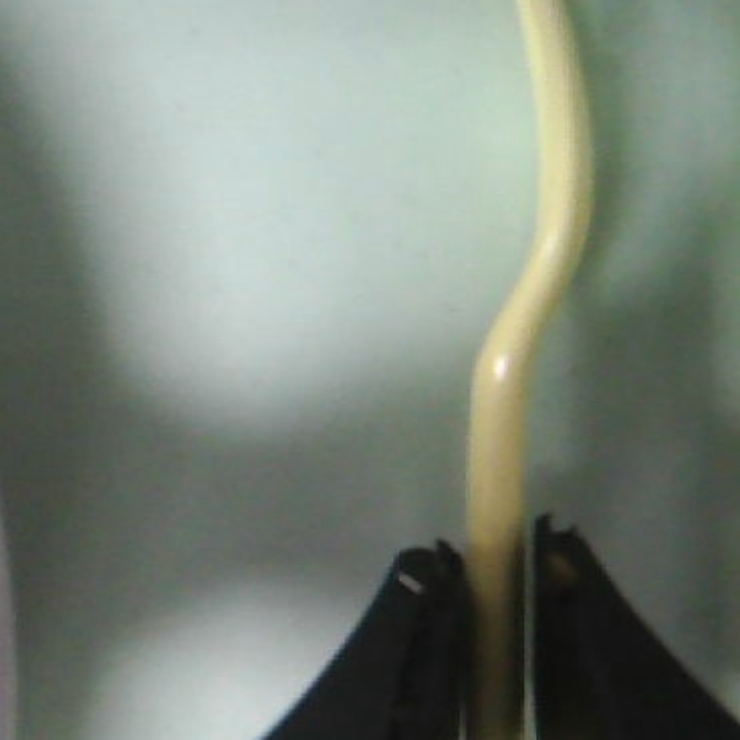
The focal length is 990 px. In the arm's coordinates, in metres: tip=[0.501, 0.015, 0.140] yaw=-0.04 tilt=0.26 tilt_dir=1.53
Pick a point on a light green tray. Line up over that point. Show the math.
Light green tray: pixel (196, 140)
Going straight down, the gripper lands at: (501, 620)
Gap right in the picture ≈ -0.037 m
Gap up in the picture ≈ 0.058 m
Picture right, in the arm's axes = (cos(yaw), sin(yaw)) = (cos(-0.04), sin(-0.04)) = (0.999, -0.040)
Picture up, in the arm's axes = (-sin(yaw), cos(yaw)) = (0.040, 0.999)
Move = gap right · picture right + gap up · picture up = -0.037 · (0.999, -0.040) + 0.058 · (0.040, 0.999) = (-0.035, 0.059) m
Goal = tip + move = (0.501, 0.015) + (-0.035, 0.059) = (0.466, 0.074) m
Length of the move = √((-0.035)² + 0.059²) = 0.069 m
Lined up before the move (within 0.02 m)? 0.069 ≥ 0.02, so no
